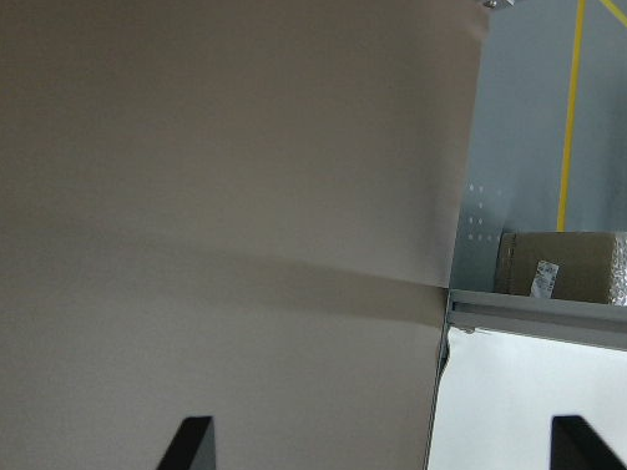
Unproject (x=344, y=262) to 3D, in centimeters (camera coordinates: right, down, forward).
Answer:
(2.6, 2.2, 47.2)

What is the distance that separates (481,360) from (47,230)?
0.431 meters

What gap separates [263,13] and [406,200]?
203 millimetres

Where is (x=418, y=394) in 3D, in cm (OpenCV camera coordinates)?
(9.6, 14.7, 53.2)

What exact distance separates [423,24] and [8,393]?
0.429 metres

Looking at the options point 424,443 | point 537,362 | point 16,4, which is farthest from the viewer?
point 537,362

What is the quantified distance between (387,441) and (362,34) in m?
0.351

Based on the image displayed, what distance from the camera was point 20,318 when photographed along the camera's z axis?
12.84 inches

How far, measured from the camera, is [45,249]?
332 mm

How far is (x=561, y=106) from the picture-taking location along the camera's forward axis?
7.266 ft

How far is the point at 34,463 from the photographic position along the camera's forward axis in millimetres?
335

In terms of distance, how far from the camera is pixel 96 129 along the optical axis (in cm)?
34.5

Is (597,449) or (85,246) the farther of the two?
(85,246)

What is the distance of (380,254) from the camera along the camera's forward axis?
19.56 inches

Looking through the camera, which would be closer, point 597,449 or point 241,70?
point 597,449

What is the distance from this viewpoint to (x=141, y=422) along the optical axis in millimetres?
373

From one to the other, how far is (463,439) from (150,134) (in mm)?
420

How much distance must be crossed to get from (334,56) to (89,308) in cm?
26.1

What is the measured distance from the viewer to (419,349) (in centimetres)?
53.1

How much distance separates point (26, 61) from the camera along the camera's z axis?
0.320 m

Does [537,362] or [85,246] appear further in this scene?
[537,362]

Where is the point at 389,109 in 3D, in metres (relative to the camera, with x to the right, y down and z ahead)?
(0.066, -0.109, 0.494)

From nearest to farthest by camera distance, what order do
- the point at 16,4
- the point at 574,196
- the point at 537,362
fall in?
the point at 16,4, the point at 537,362, the point at 574,196
